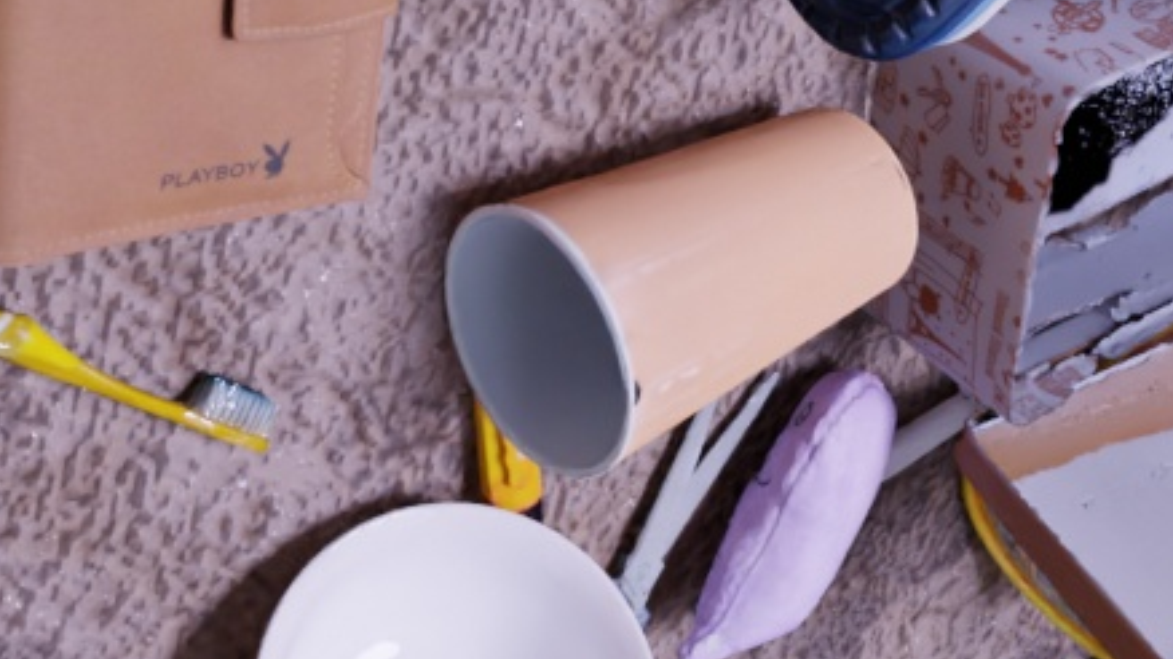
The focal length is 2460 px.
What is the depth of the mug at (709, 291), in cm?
69.1
